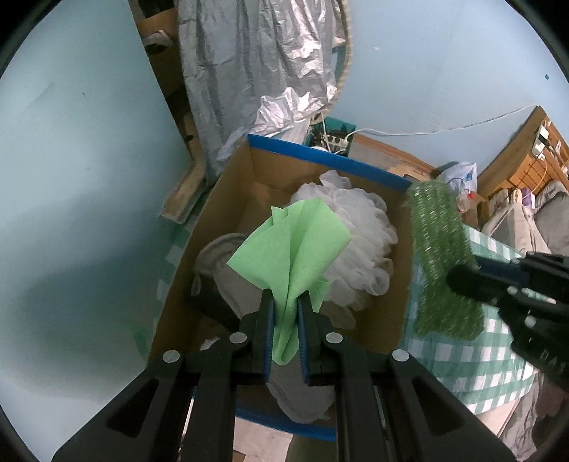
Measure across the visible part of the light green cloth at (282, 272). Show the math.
True size ≈ 5.7 cm
Edge pixels: (237, 249), (325, 295)
Apparent size = √((325 - 237)² + (295 - 249)²) = 99 px
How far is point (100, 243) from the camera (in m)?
0.194
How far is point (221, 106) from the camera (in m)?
0.282
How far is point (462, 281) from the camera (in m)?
0.101
